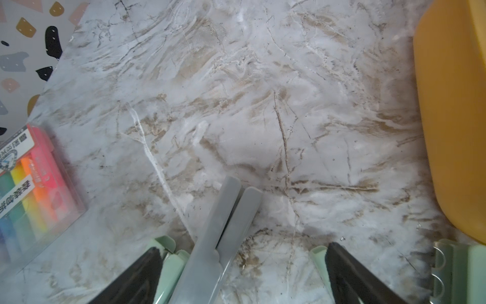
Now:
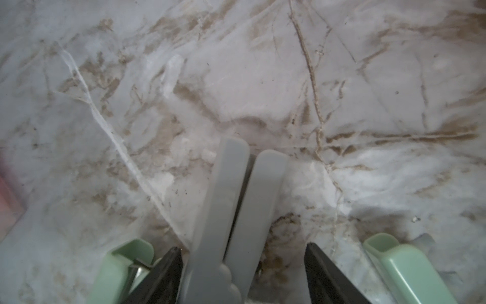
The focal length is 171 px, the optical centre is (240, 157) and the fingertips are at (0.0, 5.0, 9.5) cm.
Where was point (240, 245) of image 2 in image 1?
[227, 239]
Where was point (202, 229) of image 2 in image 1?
[205, 231]
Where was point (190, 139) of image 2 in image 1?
[206, 174]
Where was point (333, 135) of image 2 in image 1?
[295, 181]
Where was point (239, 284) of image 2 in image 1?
[223, 263]
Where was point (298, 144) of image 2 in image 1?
[274, 184]
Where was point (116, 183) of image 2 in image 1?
[154, 197]
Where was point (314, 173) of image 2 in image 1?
[282, 203]
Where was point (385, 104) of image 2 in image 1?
[326, 165]
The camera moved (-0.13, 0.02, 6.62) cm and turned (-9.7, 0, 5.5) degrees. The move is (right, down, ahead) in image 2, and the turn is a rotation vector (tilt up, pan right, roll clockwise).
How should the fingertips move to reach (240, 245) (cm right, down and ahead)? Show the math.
In image 1: (227, 239)
Lens distortion: small
With the camera's turn undone = (227, 239) rotated by (9.7, 0, -5.5) degrees = (234, 207)
Shift in y = 207 − 245 = -38 px
Pixels from centre = 207 − 157 = 50 px
Depth = (focal length × move down − pixels from centre × move ahead) ÷ shift = (171 × 0.02 − 50 × 6.62) ÷ (-38) = (3.42 − 331) ÷ (-38) = -327.58 ÷ (-38) = 8.6 cm
Right of the camera ≈ 0.0 cm
Down from the camera ≈ 4.1 cm
From the fingertips = (right, down, depth) − fingertips = (0.0, 4.1, 8.6) − (0.0, 5.0, 9.5) = (0.0, -0.9, -0.9) cm
Between the fingers? maybe
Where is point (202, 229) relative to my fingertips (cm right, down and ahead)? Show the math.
In image 1: (205, 231)
Lens distortion: small, but non-square pixels can throw off triangulation
Depth ≈ 8.4 cm
Right of the camera ≈ -1.9 cm
Down from the camera ≈ 3.3 cm
From the fingertips = (right, down, depth) − fingertips = (-1.9, 3.3, 8.4) − (0.0, 5.0, 9.5) = (-1.9, -1.7, -1.1) cm
Between the fingers? no
